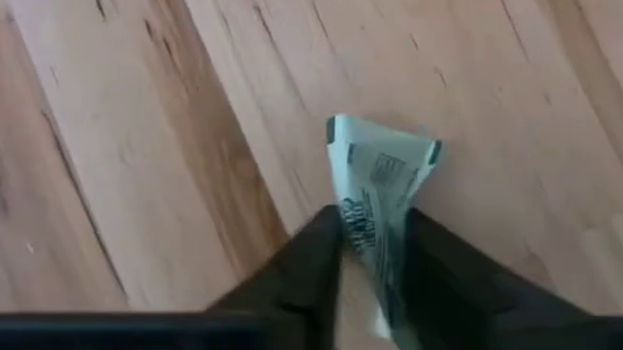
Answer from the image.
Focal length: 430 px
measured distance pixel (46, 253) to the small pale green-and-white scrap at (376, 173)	3.3 in
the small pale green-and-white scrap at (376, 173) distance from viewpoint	3.7 in
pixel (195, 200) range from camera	4.3 in
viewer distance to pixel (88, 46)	4.4 in
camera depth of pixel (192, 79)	4.3 in
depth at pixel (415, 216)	3.8 in
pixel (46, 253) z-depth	4.3 in
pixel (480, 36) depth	4.2 in
